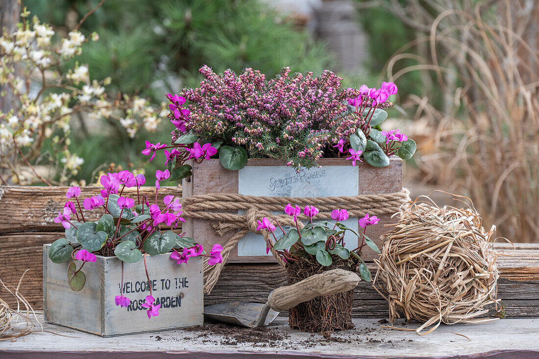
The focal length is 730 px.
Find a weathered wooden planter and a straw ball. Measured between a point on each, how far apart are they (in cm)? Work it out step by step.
Weathered wooden planter: at (290, 187), depth ~ 121.7 cm
Straw ball: at (437, 266), depth ~ 113.9 cm
Offset across the image ~ 25.8 cm
Depth offset = 121.7 - 113.9 = 7.8 cm
Distance = sqrt(offset across the image**2 + depth offset**2) = sqrt(25.8**2 + 7.8**2) = 27.0 cm
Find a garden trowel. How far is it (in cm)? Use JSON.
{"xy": [282, 299], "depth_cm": 108.3}
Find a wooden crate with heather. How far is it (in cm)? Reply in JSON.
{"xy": [284, 163], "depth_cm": 120.6}
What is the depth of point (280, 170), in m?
1.212
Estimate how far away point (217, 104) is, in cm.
117.2
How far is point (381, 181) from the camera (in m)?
1.242
